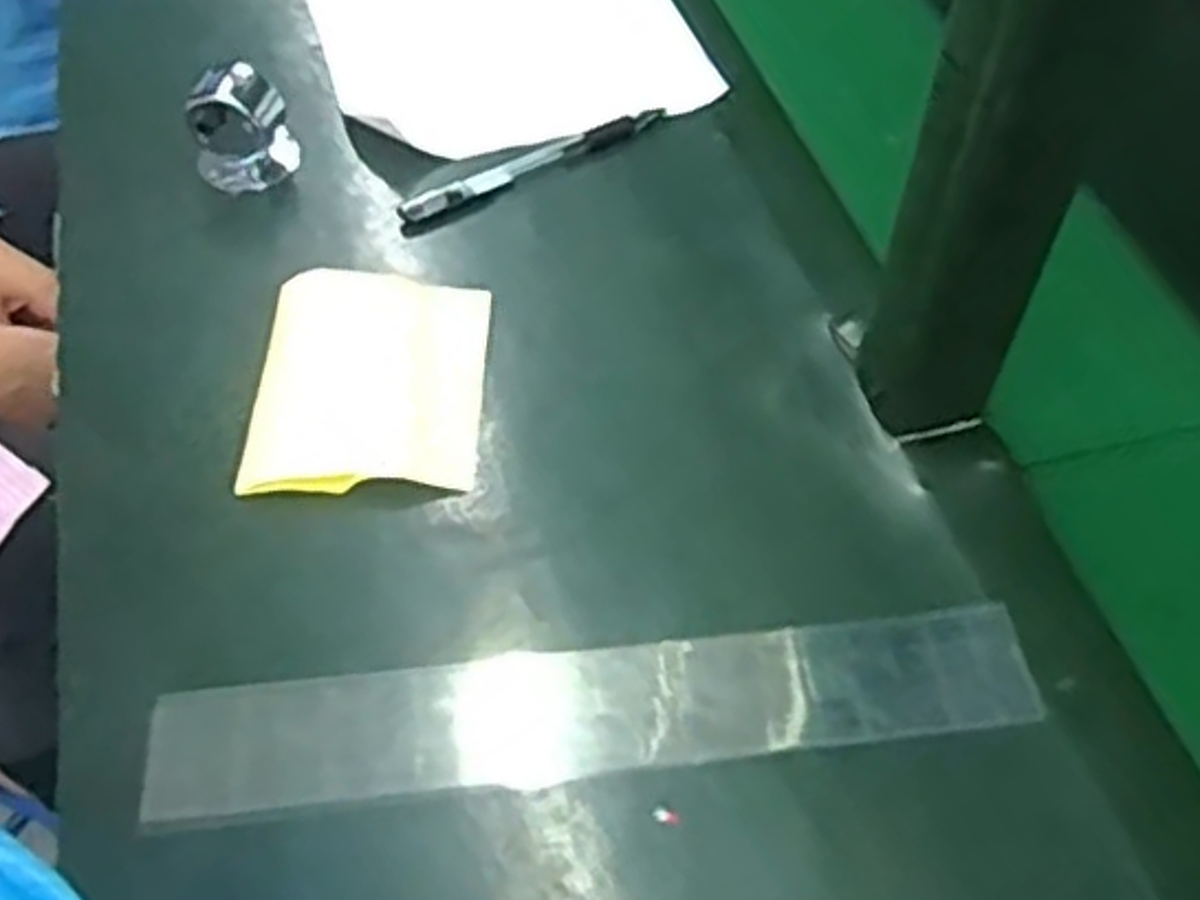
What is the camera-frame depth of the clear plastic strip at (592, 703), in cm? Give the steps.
Edge pixels: (145, 762), (1027, 670)
Real span across the view ≈ 31.9 cm
Span in pixels = sqrt((1027 - 145)^2 + (762 - 670)^2) = 887 px
Focal length ≈ 1250 px
Distance = focal length * real span / span in pixels = 1250 * 31.9 / 887 = 45.0 cm
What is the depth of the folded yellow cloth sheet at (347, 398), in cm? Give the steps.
Edge pixels: (257, 385), (484, 383)
Real span across the view ≈ 9.9 cm
Span in pixels = sqrt((484 - 257)^2 + (385 - 383)^2) = 227 px
Distance = focal length * real span / span in pixels = 1250 * 9.9 / 227 = 54.5 cm
